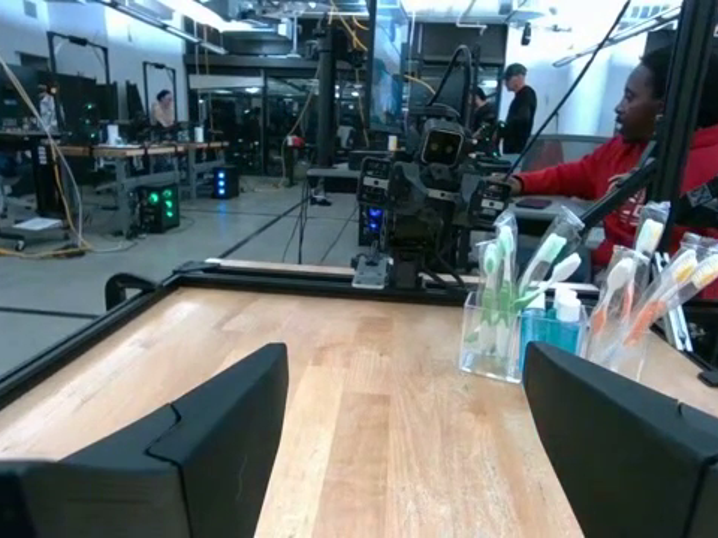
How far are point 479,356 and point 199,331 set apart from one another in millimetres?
351

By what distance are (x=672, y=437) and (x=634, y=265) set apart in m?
0.417

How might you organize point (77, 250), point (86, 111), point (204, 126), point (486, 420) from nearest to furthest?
point (486, 420)
point (77, 250)
point (86, 111)
point (204, 126)

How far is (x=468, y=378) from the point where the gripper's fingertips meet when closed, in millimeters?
449

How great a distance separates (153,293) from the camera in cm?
70.4

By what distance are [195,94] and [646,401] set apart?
6256 mm

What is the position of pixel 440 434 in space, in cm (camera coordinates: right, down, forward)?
(7.3, 14.8, 43.0)

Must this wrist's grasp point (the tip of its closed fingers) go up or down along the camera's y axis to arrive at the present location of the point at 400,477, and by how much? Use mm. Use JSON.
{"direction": "down", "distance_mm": 142}

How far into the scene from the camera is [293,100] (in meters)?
5.573

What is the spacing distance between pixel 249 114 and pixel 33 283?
10.567 ft

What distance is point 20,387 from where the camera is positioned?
450 millimetres

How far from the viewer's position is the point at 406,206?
0.590 meters

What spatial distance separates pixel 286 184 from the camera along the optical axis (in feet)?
19.399

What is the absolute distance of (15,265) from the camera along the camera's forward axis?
11.723ft

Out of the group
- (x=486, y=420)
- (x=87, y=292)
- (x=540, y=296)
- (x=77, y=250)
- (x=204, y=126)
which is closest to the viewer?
(x=486, y=420)

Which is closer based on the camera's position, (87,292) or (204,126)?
(87,292)

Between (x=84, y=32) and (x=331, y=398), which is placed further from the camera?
(x=84, y=32)

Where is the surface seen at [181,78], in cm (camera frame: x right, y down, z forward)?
(-205.1, -220.2, 558.5)

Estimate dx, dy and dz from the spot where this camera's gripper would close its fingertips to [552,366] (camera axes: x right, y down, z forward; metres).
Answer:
(0.027, -0.002, -0.018)

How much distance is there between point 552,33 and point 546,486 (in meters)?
5.354

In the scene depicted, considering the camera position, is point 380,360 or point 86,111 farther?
point 86,111

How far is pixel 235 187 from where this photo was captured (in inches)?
229.35

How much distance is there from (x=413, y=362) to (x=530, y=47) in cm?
513.1

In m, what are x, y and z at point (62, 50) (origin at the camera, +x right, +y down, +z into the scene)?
(-2.960, -2.182, 4.792)

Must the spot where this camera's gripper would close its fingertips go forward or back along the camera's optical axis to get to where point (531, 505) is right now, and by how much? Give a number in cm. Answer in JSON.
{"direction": "forward", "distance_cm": 24.1}

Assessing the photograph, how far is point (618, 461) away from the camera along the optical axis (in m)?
0.073

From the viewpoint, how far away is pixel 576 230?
46.2cm
